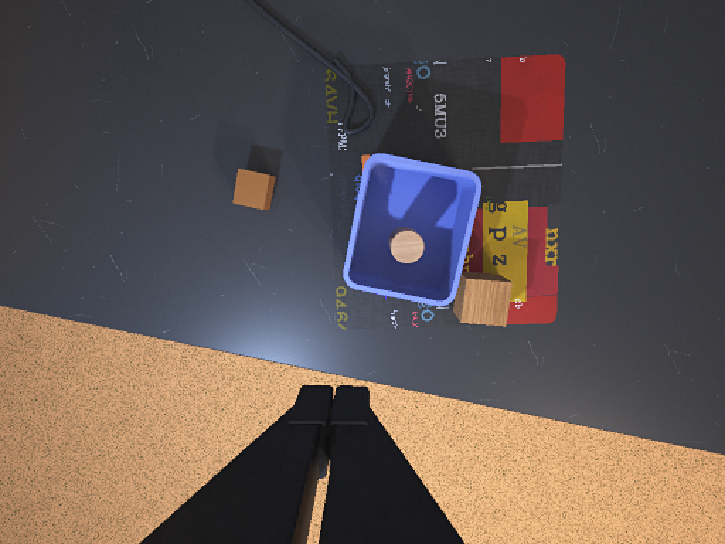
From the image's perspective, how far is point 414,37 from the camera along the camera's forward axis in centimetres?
40.8

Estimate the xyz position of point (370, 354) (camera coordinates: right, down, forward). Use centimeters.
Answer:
(0.8, 9.0, 46.1)

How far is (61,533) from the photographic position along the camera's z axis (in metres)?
1.208

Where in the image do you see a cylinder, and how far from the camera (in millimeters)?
(405, 245), 383 millimeters

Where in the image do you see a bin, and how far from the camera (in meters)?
[421, 211], 0.431 meters

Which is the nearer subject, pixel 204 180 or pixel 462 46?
pixel 462 46

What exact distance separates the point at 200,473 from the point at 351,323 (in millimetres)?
966

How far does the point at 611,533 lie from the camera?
1153 mm

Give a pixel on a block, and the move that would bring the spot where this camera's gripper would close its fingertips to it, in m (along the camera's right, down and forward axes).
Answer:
(254,189), offset (-0.096, -0.124, 0.276)

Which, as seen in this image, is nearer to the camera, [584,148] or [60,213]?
[584,148]

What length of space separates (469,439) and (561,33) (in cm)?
98.6

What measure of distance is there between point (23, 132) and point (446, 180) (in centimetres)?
43.2

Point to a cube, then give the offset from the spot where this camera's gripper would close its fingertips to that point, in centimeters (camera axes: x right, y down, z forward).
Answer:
(483,299), offset (12.3, -1.8, 26.7)

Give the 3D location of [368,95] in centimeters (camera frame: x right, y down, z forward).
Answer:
(0.6, -17.3, 41.7)

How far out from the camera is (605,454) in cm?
111.7

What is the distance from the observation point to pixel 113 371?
1123 mm

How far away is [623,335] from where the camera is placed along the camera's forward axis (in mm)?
448

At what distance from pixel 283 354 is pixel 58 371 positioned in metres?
0.994

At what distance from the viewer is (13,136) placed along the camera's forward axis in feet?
1.427

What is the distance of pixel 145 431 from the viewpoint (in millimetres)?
1148
